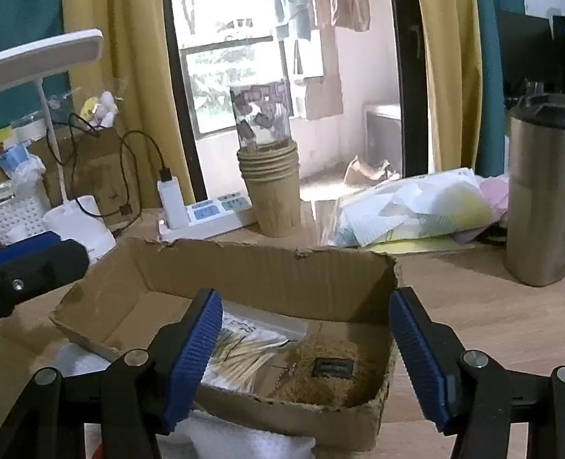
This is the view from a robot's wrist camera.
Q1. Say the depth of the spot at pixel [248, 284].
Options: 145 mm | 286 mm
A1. 286 mm

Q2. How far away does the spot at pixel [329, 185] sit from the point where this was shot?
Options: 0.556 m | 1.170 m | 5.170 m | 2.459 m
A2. 2.459 m

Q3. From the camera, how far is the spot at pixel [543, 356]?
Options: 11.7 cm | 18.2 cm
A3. 18.2 cm

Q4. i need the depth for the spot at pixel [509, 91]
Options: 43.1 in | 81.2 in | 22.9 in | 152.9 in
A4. 43.1 in

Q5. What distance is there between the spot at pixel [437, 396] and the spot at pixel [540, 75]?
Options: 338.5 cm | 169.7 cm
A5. 169.7 cm

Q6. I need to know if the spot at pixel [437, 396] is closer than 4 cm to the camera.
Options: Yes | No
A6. No

